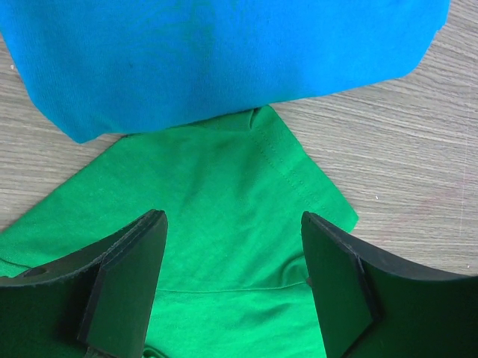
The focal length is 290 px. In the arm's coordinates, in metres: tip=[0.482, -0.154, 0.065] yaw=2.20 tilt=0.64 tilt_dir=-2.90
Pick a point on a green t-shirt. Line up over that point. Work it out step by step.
Green t-shirt: pixel (233, 180)
Going straight down, the gripper lands at: (216, 190)
Offset right in the image ~ 0.011 m
Offset up in the image ~ 0.005 m
Image right, in the arm's axes = (cos(yaw), sin(yaw)) = (cos(2.20), sin(2.20)) = (-0.589, 0.808)
Image up, in the arm's axes = (-sin(yaw), cos(yaw)) = (-0.808, -0.589)
Move = offset right * image right + offset up * image up = 0.011 * (-0.589, 0.808) + 0.005 * (-0.808, -0.589) = (-0.011, 0.006) m
Goal = tip + move = (0.482, -0.154) + (-0.011, 0.006) = (0.471, -0.148) m
Distance to move = sqrt((-0.011)**2 + 0.006**2) = 0.013 m
Lined up already (within 0.02 m)? 0.013 < 0.02, so yes
